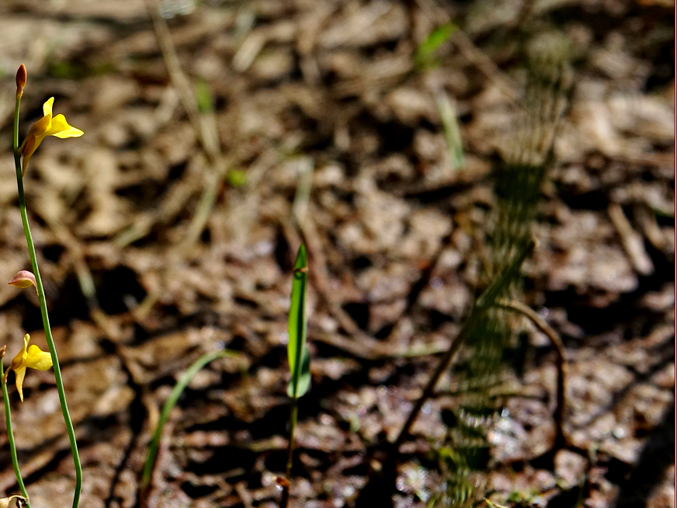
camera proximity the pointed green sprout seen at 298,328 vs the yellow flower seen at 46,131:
The yellow flower.
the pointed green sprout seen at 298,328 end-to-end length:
1.1 inches.
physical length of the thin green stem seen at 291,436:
0.8 inches.
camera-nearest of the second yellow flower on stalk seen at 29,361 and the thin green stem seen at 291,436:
The second yellow flower on stalk.
